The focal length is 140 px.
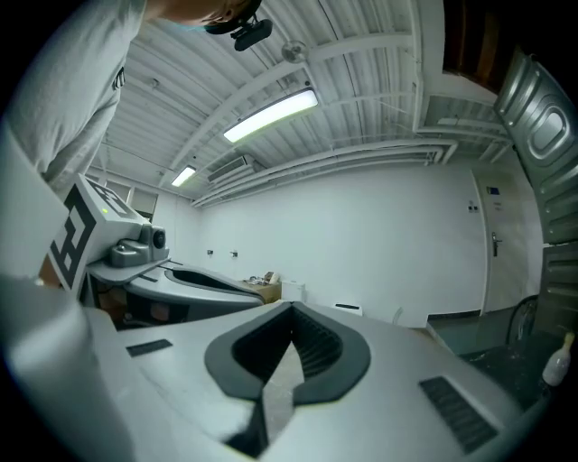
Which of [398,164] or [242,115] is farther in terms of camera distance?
[398,164]

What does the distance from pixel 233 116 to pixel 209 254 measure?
348.3 cm

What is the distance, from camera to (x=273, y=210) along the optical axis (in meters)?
2.611

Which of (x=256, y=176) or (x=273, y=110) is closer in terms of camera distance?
(x=273, y=110)

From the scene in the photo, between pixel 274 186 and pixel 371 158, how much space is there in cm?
180.8

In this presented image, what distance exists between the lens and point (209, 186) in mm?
3241

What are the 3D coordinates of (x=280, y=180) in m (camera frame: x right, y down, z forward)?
(-0.226, -1.045, 2.575)

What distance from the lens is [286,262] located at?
2.296 metres

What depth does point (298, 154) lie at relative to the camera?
7.093ft

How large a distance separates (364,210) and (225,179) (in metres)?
2.847

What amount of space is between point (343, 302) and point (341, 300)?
0.153ft

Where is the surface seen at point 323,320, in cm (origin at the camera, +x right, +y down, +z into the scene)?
(1.9, 5.3, 7.3)

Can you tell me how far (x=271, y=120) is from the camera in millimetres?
1216

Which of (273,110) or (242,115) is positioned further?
(242,115)

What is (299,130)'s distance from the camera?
5.428 ft

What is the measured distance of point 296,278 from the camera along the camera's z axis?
215.7 centimetres

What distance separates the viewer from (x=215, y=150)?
78.05 inches

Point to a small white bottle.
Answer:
[554, 365]
